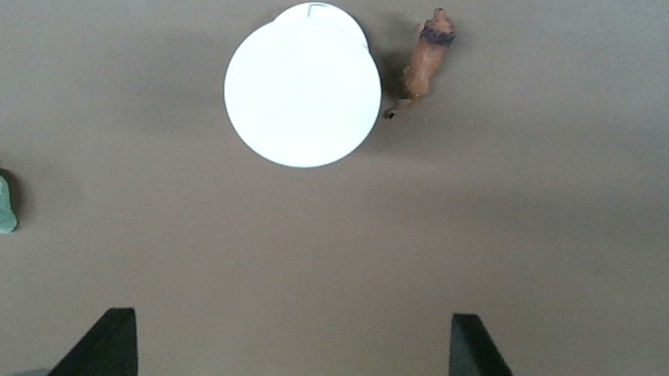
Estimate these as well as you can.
Please find the distance between the smooth white round-topped stand located at [303, 87] and the gripper's fingertips.
A: 54.2cm B: 24.7cm C: 11.3cm
B: 24.7cm
